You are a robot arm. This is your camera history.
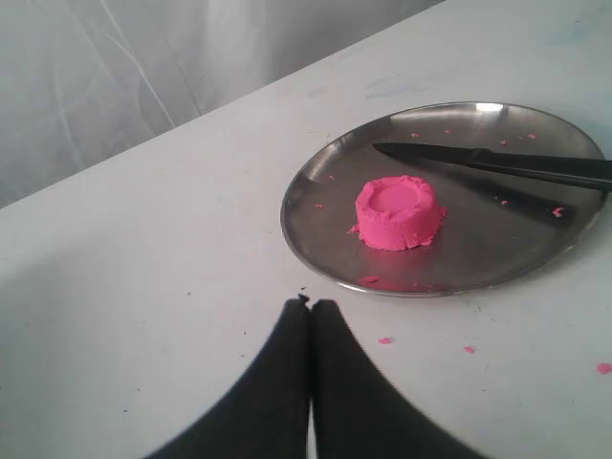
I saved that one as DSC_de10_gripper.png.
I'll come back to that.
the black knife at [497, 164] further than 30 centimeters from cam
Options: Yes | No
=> Yes
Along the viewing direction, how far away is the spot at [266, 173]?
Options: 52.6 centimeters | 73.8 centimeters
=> 52.6 centimeters
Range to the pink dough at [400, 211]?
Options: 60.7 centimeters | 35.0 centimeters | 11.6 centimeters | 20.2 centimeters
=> 35.0 centimeters
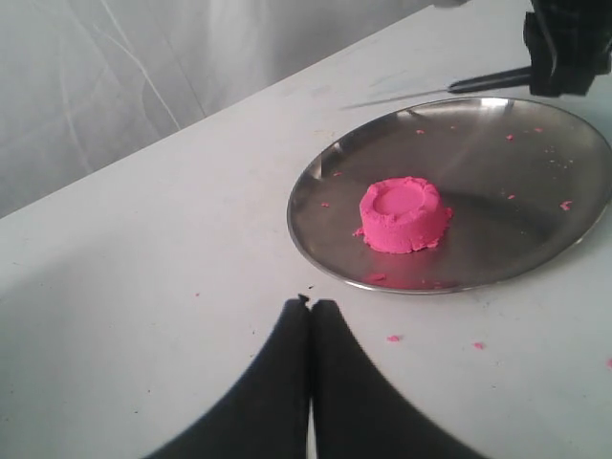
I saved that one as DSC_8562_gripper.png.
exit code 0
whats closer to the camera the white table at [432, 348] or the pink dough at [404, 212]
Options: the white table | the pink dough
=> the white table
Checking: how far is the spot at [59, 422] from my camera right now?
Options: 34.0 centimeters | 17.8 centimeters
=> 34.0 centimeters
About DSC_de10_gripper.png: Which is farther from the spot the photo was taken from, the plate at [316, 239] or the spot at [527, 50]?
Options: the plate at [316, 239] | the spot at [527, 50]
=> the spot at [527, 50]
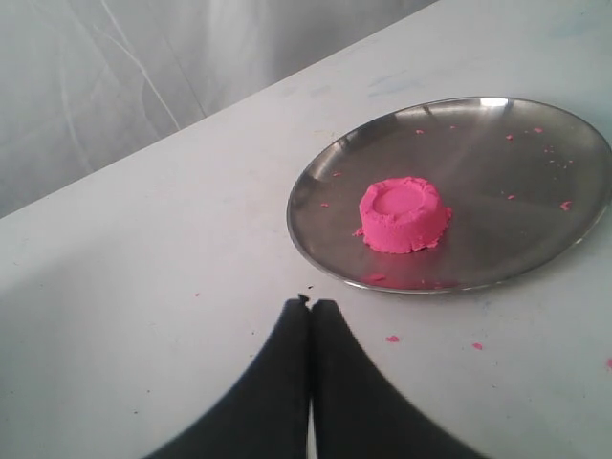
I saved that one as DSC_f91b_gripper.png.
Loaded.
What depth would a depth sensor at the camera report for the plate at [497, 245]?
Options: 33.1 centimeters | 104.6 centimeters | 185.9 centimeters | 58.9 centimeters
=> 33.1 centimeters
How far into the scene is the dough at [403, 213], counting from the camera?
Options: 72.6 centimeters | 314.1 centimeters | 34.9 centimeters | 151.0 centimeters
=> 34.9 centimeters
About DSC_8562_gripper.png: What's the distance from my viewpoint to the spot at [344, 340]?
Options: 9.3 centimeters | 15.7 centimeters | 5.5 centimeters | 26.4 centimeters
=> 9.3 centimeters
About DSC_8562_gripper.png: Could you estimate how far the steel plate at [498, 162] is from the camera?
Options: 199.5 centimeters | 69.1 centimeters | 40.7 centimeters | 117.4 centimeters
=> 40.7 centimeters
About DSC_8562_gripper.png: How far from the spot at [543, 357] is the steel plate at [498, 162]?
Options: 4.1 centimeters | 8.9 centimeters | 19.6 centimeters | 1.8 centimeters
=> 19.6 centimeters
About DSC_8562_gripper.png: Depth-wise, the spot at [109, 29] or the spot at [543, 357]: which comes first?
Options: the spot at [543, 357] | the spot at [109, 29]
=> the spot at [543, 357]
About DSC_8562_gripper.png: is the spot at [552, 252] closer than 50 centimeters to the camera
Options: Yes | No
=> Yes
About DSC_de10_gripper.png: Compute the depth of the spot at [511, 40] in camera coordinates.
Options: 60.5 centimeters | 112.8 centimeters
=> 60.5 centimeters
